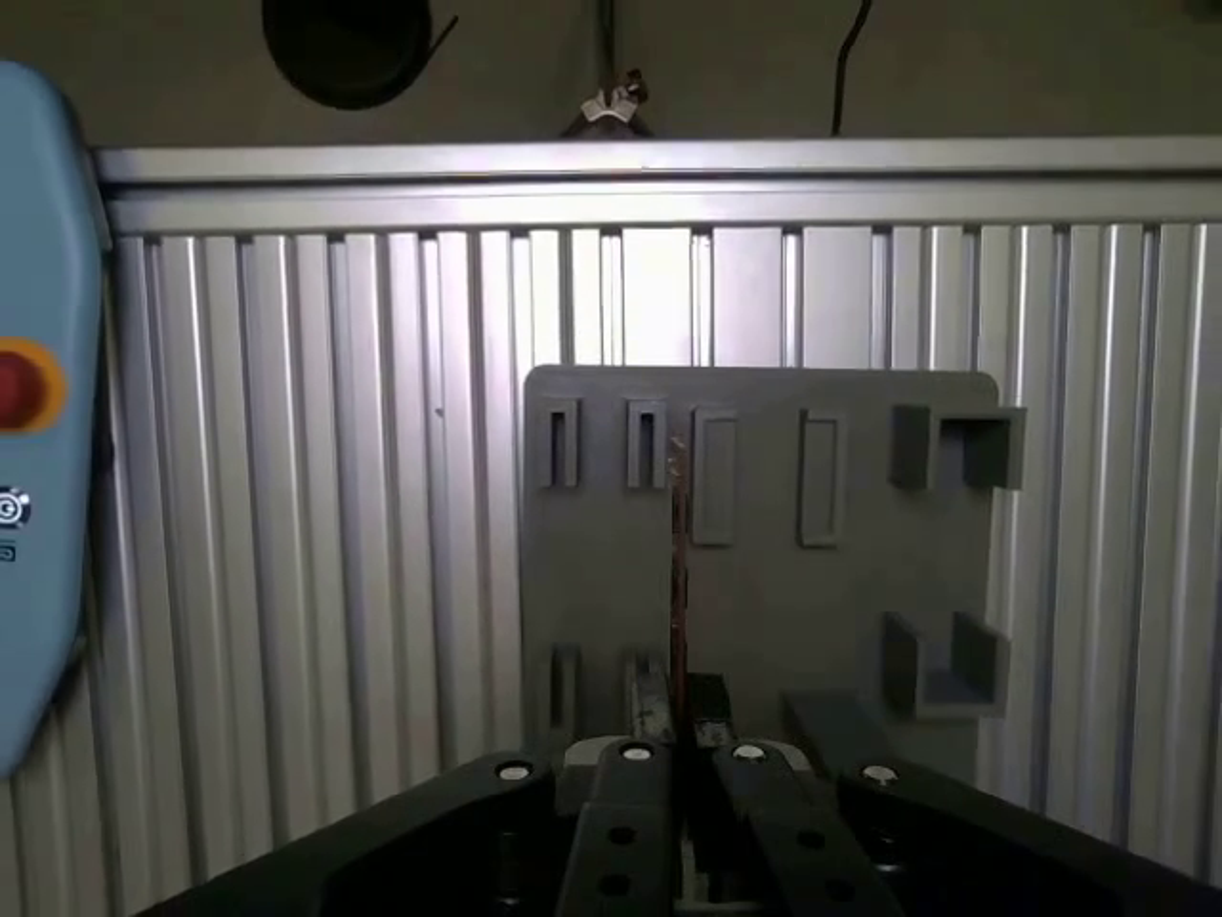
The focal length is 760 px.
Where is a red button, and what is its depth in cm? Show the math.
Location: (23, 386)
Edge pixels: (23, 356), (23, 425)
Span in pixels = 425 - 356 = 69 px
True span: about 2.7 cm
Distance = focal length * true span / span in pixels = 760 * 2.7 / 69 = 29.7 cm
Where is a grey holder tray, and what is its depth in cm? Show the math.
Location: (842, 486)
Edge pixels: (522, 554), (985, 575)
Span in pixels = sqrt((985 - 522)^2 + (575 - 554)^2) = 463 px
True span: about 20.5 cm
Distance = focal length * true span / span in pixels = 760 * 20.5 / 463 = 33.7 cm
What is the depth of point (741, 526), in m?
0.329
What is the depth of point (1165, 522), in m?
0.339
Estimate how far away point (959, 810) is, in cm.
9.7
